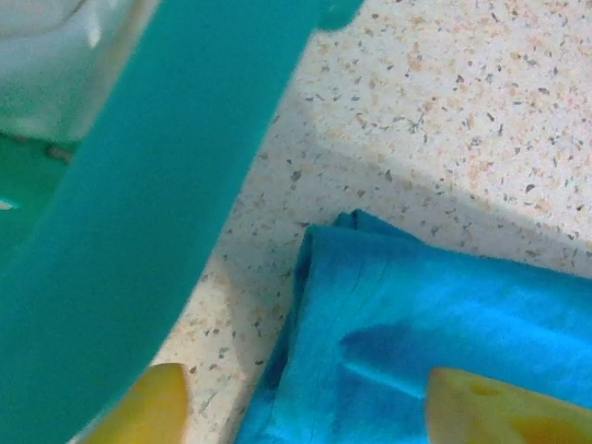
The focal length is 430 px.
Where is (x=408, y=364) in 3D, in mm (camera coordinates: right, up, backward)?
(30, -38, -111)

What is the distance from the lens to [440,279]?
10.9cm

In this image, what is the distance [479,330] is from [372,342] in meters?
0.031

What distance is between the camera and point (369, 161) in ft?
0.498

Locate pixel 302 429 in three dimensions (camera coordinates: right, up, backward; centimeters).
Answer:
(0.2, -5.4, -10.9)

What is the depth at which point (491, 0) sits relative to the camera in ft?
0.555

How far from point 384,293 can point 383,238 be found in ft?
0.045

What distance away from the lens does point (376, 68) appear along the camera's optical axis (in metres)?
0.156

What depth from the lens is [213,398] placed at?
0.133 meters

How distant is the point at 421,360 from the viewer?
0.112 metres

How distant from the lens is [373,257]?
0.103 m

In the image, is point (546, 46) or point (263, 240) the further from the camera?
point (546, 46)

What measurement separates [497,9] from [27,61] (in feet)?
0.543

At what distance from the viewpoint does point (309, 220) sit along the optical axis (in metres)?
0.145

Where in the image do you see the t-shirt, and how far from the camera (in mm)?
[409, 345], 112 mm

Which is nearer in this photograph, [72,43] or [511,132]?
[72,43]

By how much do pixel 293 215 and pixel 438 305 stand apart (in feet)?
0.185

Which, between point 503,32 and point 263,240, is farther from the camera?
point 503,32
